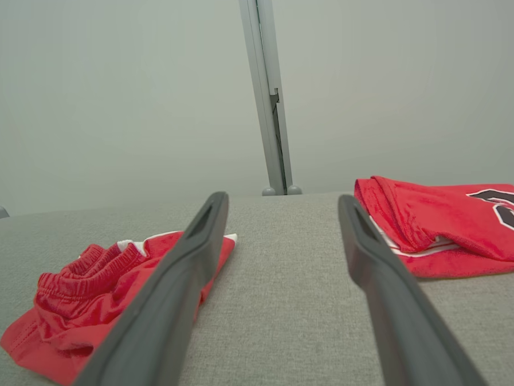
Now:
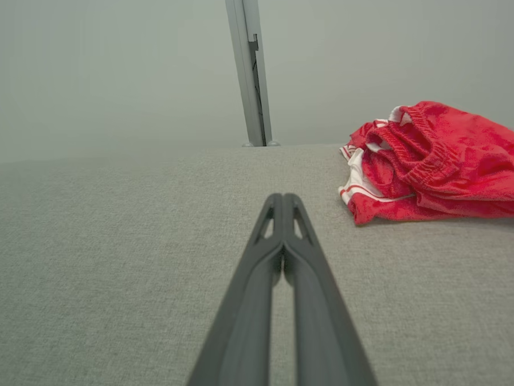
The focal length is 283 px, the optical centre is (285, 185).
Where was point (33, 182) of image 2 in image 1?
[70, 235]
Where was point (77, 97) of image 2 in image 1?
[108, 148]
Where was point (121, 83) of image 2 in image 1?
[150, 134]
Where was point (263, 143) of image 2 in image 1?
[284, 188]
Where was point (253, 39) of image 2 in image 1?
[274, 92]
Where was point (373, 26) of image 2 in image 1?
[387, 77]
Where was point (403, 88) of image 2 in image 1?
[420, 132]
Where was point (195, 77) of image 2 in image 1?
[219, 127]
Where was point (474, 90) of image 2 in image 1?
[491, 132]
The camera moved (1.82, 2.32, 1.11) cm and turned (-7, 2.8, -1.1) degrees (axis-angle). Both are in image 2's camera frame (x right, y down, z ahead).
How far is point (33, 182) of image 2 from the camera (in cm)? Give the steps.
In image 1: (70, 235)
Lens distortion: too large to triangulate
Depth ~ 41.1 cm
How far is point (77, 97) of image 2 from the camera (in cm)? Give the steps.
In image 1: (108, 148)
Lens distortion: small
With the camera's turn undone = (108, 148) rotated by (7, -2.8, 1.1) degrees = (84, 106)
Disparity in y = 106 - 97 = 9 px, too small to triangulate
Depth ~ 74.7 cm
